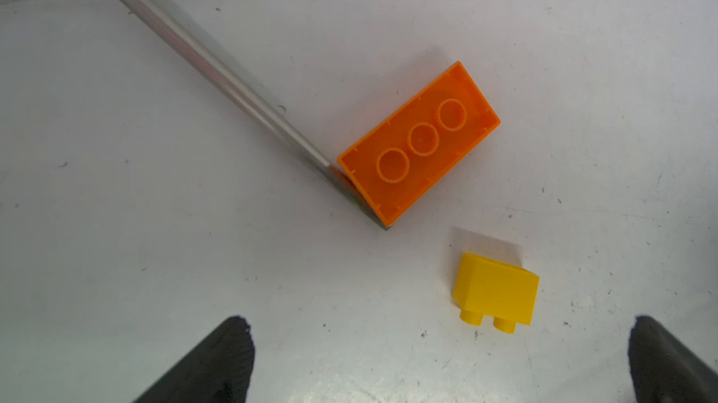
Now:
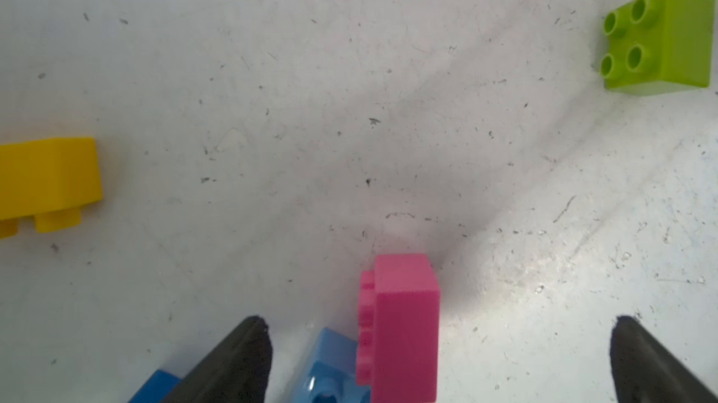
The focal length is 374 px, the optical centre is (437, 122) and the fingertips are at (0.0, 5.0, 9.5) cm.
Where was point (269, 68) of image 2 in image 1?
[618, 263]
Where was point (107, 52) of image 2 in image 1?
[545, 216]
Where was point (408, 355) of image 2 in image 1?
out of view
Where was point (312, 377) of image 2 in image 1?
out of view
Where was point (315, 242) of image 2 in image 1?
[608, 396]
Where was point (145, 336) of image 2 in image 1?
out of view
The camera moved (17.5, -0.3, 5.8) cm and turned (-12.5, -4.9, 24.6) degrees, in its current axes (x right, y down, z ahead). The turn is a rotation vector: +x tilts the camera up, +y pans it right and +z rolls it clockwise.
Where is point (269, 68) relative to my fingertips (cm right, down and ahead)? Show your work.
Match in image 1: (618, 263)
Lens distortion: small
With the camera's turn undone = (618, 263) rotated by (12.5, 4.9, -24.6) degrees = (678, 88)
Shift in x = 678 - 269 = 409 px
Pixels from centre = 678 - 437 = 241 px
Depth = (focal length × move right - pixels from centre × move ahead) / shift = (374 × 17.5 - 241 × 5.8) / 409 = (6545 - 1397.8) / 409 = 5147.2 / 409 = 12.6 cm
Right of the camera = (x - centre x) × depth / focal length = (269 - 437) × 12.6 / 374 = -5.7 cm
Down from the camera = (y - centre y) × depth / focal length = (68 - 122) × 12.6 / 374 = -1.8 cm
Offset = (right, down, depth) - fingertips = (-5.7, -1.8, 12.6) - (0.0, 5.0, 9.5) = (-5.7, -6.8, 3.1) cm
If I closed now, would that point be between the fingertips? no
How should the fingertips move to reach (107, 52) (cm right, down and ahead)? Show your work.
Match in image 1: (545, 216)
Lens distortion: small
With the camera's turn undone = (545, 216) rotated by (12.5, 4.9, -24.6) degrees = (590, 76)
Shift in x = 590 - 107 = 483 px
Pixels from centre = 590 - 437 = 153 px
Depth = (focal length × move right - pixels from centre × move ahead) / shift = (374 × 17.5 - 153 × 5.8) / 483 = (6545 - 887.4) / 483 = 5657.6 / 483 = 11.7 cm
Right of the camera = (x - centre x) × depth / focal length = (107 - 437) × 11.7 / 374 = -10.3 cm
Down from the camera = (y - centre y) × depth / focal length = (52 - 122) × 11.7 / 374 = -2.2 cm
Offset = (right, down, depth) - fingertips = (-10.3, -2.2, 11.7) - (0.0, 5.0, 9.5) = (-10.3, -7.2, 2.2) cm
If I closed now, would that point be between the fingertips? no
